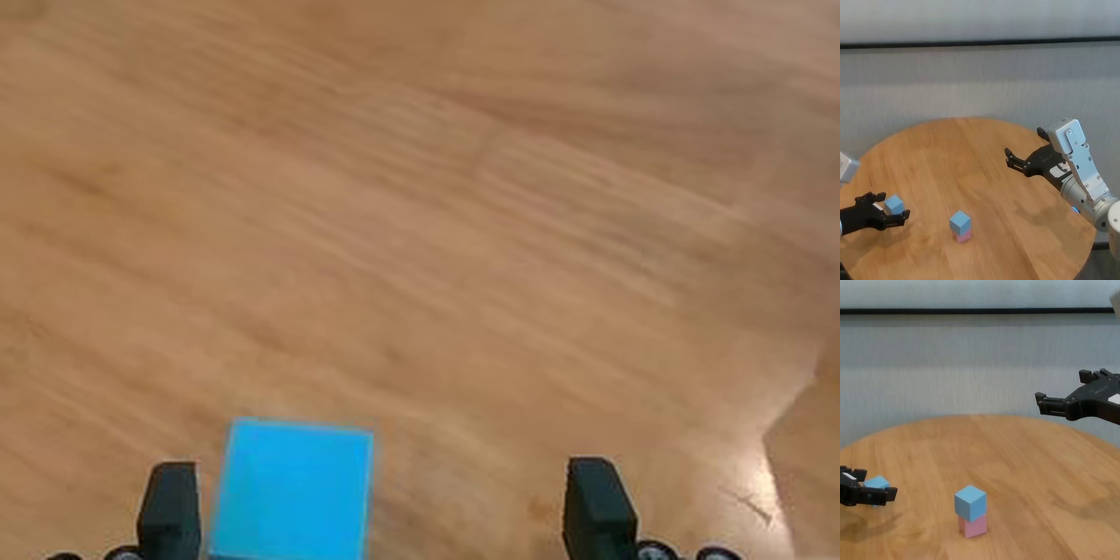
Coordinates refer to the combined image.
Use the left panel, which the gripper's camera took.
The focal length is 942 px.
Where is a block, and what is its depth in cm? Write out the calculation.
Position in the image: (294, 515)
Opposite edges: (213, 513), (370, 529)
Size in the image = sqrt((370 - 213)**2 + (529 - 513)**2) = 158 px
Physical size ~ 3.1 cm
Distance = focal length * physical size / size in the image = 942 * 3.1 / 158 = 18.5 cm
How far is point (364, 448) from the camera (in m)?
0.193
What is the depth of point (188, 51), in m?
0.326
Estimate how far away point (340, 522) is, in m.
0.182
